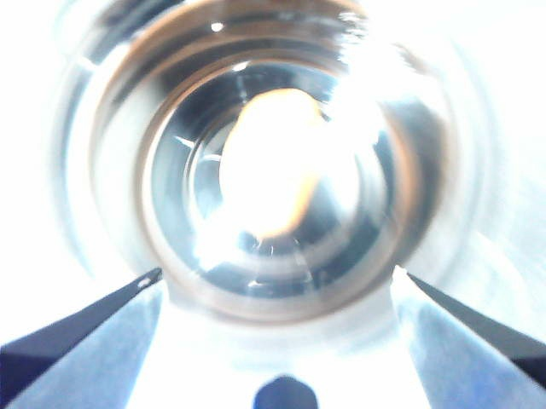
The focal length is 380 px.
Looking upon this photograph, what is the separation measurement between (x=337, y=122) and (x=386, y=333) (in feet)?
0.462

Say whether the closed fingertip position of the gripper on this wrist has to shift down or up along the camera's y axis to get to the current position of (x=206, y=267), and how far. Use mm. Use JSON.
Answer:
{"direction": "down", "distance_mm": 21}

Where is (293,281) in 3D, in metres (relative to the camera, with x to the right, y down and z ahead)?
(0.009, 0.056, 0.276)

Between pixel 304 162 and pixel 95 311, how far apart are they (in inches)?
6.16

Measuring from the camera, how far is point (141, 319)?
10.4 centimetres

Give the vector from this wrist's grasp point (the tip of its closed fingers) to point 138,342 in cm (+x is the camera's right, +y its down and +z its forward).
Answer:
(-3.7, 1.1, -3.1)

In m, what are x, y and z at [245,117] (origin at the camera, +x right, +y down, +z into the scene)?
(-0.021, -0.053, 0.237)

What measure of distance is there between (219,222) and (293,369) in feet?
0.390

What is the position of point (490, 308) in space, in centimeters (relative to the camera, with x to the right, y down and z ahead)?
(9.9, 5.0, 18.3)

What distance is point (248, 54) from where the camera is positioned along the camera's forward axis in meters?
0.257

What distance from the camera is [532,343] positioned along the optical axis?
0.085m

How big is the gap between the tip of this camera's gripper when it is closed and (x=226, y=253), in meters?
0.153

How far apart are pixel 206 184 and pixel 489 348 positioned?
23.2 centimetres

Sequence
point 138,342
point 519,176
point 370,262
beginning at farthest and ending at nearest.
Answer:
1. point 370,262
2. point 519,176
3. point 138,342

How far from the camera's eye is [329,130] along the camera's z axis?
0.268 meters

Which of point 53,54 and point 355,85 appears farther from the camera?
point 355,85

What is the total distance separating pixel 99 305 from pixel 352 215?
20.8cm

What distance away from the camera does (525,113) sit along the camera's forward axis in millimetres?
190

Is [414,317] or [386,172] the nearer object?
[414,317]

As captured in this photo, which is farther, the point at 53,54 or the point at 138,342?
the point at 53,54

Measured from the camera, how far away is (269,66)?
260 mm

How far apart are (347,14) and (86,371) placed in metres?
0.209

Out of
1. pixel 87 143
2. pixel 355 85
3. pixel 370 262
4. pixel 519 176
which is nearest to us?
pixel 519 176

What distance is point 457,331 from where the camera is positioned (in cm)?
9.1

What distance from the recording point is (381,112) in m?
0.254

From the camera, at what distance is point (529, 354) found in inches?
2.99

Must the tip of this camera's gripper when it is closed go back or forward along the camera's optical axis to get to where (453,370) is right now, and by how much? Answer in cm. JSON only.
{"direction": "back", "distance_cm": 4.3}
